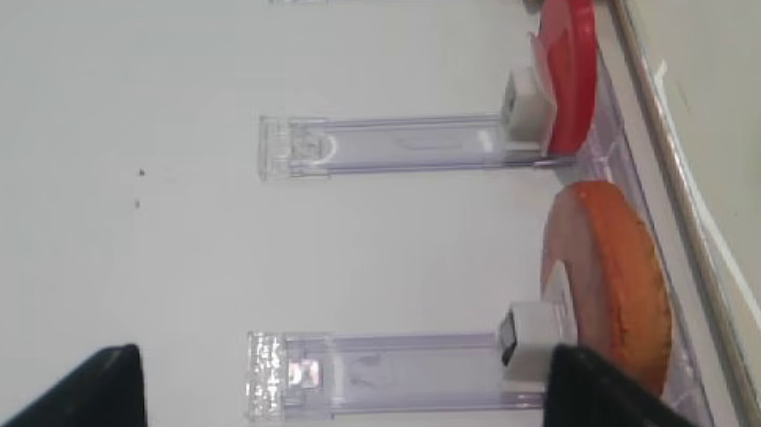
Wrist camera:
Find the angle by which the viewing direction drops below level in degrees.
55
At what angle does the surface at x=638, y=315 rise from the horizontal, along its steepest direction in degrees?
23
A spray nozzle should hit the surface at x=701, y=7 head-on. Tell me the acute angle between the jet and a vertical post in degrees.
3
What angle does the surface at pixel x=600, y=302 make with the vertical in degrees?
4
